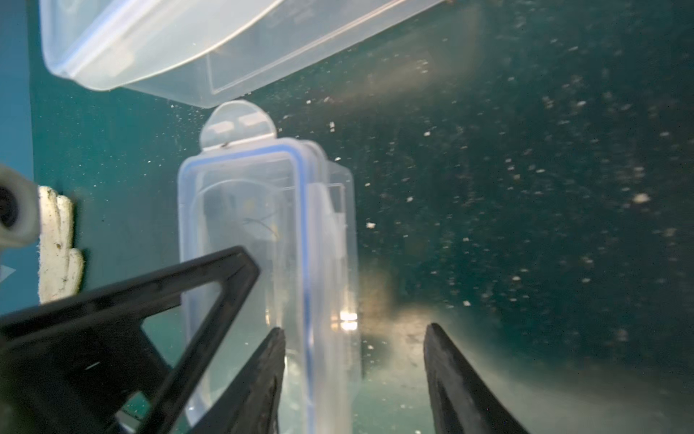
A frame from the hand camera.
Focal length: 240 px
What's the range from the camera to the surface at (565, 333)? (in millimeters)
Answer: 104 mm
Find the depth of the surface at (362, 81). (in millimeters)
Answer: 146 mm
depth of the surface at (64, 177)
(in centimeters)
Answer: 34.7 cm
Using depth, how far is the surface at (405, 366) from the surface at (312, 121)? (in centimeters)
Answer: 14.8 cm
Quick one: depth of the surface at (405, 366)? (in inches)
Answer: 5.3 in
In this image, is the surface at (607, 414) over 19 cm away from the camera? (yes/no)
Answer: No
